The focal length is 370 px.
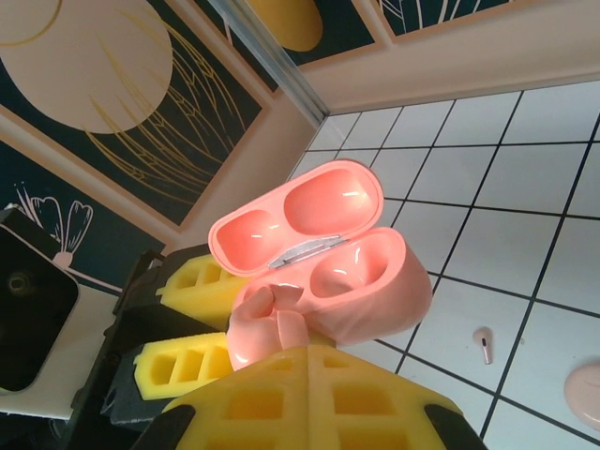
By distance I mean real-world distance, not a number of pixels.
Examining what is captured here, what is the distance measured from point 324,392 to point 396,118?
2.165 ft

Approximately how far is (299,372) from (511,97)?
0.580 m

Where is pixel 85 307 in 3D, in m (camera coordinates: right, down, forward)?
(-0.088, 0.032, 0.150)

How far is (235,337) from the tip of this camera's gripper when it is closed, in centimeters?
2.2

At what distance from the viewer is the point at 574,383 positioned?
293 mm

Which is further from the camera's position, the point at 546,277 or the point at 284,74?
the point at 284,74

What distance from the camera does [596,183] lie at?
1.263 ft

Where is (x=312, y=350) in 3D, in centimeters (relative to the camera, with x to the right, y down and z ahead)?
(0.3, 2.8, 8.5)

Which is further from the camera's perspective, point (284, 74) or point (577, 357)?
point (284, 74)

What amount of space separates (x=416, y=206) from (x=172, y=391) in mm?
465

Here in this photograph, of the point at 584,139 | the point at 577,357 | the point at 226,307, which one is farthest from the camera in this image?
the point at 584,139

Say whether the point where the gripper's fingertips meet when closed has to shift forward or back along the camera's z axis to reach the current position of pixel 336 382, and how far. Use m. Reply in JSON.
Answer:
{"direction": "back", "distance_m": 0.022}

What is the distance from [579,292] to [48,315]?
0.410 m

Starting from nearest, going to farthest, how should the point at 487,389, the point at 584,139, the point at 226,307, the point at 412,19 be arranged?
the point at 226,307 < the point at 487,389 < the point at 584,139 < the point at 412,19

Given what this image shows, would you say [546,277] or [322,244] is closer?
[322,244]

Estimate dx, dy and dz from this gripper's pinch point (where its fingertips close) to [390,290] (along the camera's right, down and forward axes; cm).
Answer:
(2.2, -1.8, 0.6)

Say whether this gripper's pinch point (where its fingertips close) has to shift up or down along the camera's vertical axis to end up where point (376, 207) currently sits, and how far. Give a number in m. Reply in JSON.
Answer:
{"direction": "up", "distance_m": 0.041}

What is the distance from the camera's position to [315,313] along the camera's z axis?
0.344ft

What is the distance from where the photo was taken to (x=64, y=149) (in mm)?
586

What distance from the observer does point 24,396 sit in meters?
0.132

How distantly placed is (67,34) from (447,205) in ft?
2.044

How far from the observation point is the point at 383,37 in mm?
608

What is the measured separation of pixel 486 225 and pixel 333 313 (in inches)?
15.64

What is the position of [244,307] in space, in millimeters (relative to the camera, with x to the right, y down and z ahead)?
(-16, 23, 109)

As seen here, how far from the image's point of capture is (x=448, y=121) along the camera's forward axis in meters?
0.574

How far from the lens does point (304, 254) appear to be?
4.47 inches

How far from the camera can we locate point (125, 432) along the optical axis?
0.135 meters
